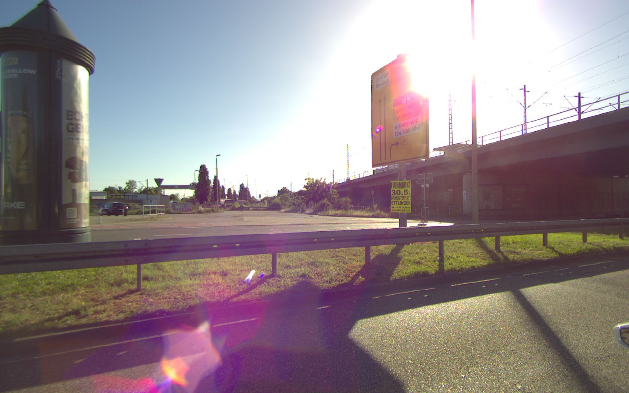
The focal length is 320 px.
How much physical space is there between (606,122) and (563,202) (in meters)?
22.3

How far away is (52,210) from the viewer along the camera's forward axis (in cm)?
657

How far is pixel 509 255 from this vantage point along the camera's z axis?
6996 millimetres

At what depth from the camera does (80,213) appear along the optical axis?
711cm

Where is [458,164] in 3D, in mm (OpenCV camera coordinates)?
(16911, -3996, 38543)

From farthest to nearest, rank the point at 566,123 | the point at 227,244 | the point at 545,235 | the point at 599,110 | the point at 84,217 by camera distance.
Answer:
the point at 566,123, the point at 599,110, the point at 545,235, the point at 84,217, the point at 227,244

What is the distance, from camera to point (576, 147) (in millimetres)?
23975

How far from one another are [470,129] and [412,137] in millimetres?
3535

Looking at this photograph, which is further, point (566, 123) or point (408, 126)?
point (566, 123)

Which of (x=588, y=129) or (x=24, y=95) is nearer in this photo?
(x=24, y=95)

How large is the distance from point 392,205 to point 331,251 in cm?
3339

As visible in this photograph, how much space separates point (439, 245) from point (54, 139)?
842 centimetres

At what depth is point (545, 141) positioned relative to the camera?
26.2 metres

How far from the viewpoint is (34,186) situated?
20.7ft

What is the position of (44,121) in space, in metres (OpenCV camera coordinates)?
(-5.42, -1.48, 6.41)

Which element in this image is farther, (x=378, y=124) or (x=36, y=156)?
(x=378, y=124)

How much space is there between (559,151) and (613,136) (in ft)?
13.2

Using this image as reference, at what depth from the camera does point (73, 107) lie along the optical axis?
694cm

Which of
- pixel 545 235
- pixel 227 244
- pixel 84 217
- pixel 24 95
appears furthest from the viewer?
pixel 545 235

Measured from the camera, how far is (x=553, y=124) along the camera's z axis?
23605 millimetres

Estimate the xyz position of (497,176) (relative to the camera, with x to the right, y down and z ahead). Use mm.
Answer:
(20910, -2486, 37253)

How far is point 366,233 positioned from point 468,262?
220 centimetres

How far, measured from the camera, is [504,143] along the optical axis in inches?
1122
